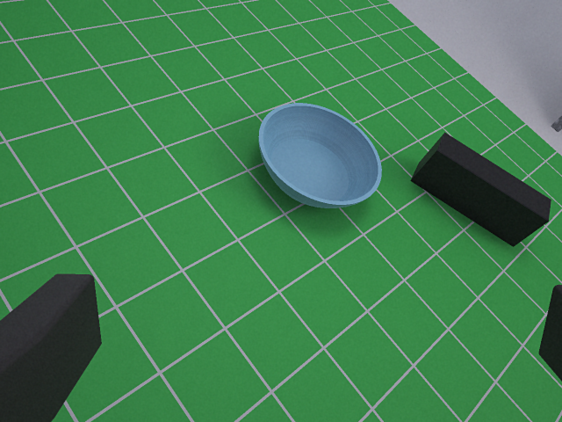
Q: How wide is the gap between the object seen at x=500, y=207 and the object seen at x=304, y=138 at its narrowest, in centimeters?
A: 5
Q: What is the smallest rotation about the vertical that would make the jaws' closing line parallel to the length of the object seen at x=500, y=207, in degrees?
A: 27
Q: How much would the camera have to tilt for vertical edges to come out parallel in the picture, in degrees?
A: 50
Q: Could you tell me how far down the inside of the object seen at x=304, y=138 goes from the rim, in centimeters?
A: 3
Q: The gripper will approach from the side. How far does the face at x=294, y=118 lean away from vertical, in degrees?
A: 30
